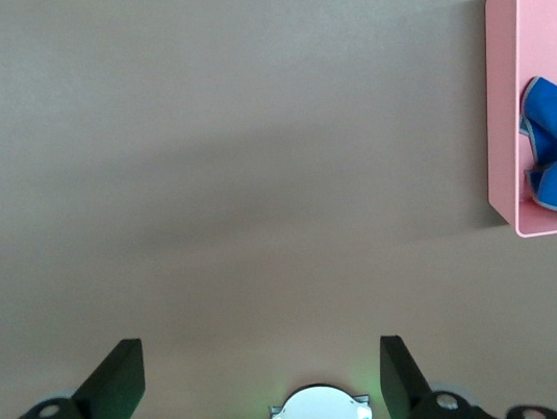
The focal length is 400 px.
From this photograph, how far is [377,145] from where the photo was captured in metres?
0.59

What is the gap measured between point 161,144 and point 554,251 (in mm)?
645

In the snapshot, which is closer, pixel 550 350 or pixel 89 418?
pixel 89 418

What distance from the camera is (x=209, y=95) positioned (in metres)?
0.58

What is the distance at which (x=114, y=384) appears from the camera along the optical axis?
0.13 m

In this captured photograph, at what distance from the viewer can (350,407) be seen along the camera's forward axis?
0.72m

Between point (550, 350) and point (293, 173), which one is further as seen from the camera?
point (550, 350)

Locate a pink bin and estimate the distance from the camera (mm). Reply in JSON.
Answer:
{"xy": [501, 101], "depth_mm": 517}

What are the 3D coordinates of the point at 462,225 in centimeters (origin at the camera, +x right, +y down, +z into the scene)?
(29.2, 2.5, 62.9)

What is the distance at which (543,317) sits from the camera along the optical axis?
675mm

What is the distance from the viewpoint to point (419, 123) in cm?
58.0

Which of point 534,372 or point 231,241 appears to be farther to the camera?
point 534,372

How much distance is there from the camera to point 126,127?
0.60 m

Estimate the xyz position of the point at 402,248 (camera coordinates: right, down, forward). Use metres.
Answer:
(0.200, 0.063, 0.647)

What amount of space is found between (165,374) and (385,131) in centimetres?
58.1

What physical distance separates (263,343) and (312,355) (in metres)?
0.09

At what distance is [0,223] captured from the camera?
66.9 cm

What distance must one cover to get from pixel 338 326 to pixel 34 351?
0.56 m
